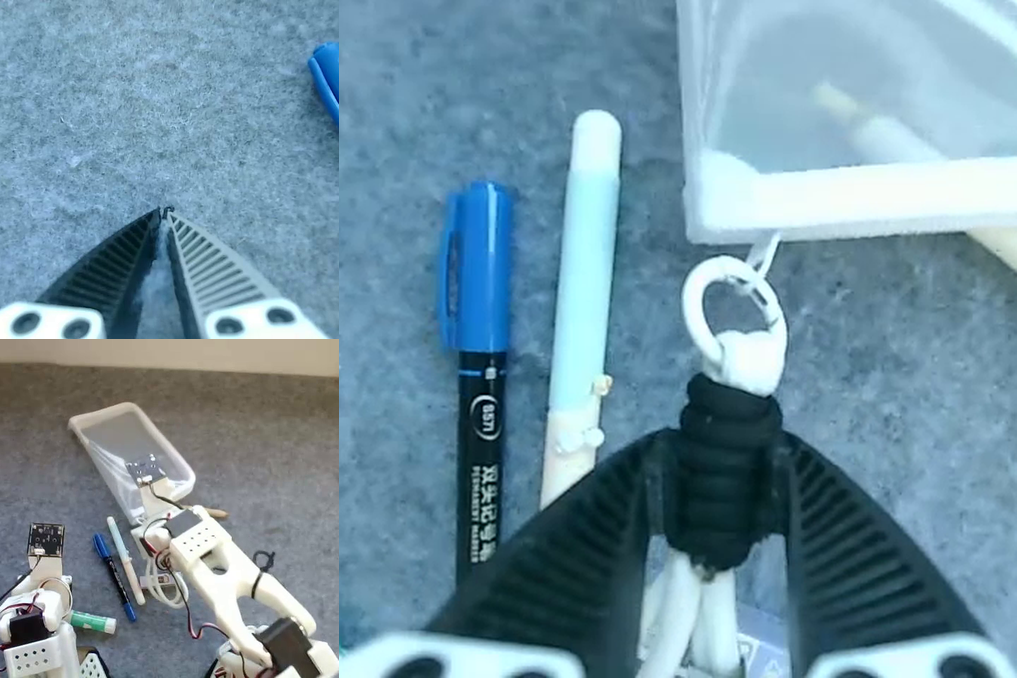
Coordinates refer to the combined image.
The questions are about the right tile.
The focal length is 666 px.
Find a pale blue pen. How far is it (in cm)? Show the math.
Location: (581, 295)
Opposite edges: (555, 307), (608, 312)
Size in pixels = sqrt((608 - 555)^2 + (312 - 307)^2) = 53 px
Actual size ≈ 1.3 cm
Distance = focal length * actual size / size in pixels = 666 * 1.3 / 53 = 16.3 cm
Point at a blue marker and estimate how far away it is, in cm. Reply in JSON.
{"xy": [477, 271], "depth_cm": 16.0}
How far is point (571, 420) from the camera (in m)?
0.159
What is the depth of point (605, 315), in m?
0.163
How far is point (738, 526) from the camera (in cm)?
11.7
